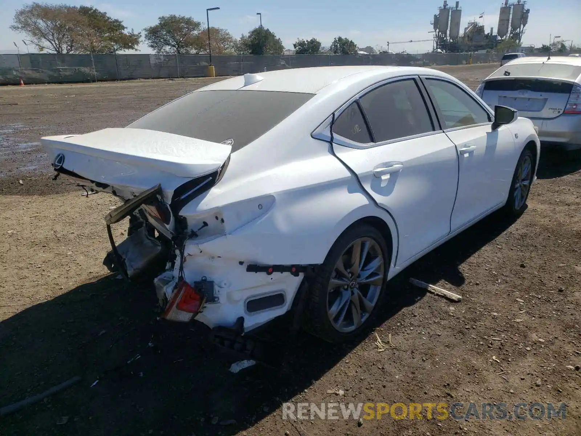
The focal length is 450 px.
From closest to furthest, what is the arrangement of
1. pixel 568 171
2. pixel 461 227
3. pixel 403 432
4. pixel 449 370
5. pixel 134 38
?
pixel 403 432 < pixel 449 370 < pixel 461 227 < pixel 568 171 < pixel 134 38

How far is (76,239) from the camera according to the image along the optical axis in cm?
485

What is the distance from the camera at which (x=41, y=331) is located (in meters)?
3.29

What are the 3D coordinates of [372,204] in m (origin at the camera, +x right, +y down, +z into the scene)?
(0.53, -0.09, 2.89)

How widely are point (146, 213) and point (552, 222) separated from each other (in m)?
4.55

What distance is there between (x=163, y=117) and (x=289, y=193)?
154 centimetres

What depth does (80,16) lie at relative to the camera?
55.9 meters

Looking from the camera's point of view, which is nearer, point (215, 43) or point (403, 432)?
point (403, 432)

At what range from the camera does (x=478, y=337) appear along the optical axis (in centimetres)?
313

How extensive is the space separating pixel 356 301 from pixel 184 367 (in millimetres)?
1206

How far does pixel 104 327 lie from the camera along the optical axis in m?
3.32

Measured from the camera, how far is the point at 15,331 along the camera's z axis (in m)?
3.29

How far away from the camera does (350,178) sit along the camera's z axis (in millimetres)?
2801

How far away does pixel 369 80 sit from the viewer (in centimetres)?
326

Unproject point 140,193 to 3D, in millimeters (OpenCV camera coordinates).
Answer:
(-808, -132, 2416)

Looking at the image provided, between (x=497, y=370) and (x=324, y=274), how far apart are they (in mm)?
1257

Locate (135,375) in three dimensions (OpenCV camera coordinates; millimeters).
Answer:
(-976, 988, 2818)

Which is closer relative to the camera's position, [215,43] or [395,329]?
[395,329]

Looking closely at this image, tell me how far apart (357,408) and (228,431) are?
0.73 meters

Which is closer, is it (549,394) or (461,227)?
(549,394)

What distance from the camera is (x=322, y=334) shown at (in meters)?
2.89

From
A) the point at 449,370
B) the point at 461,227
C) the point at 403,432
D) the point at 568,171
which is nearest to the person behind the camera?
the point at 403,432

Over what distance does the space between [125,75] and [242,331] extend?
1480 inches
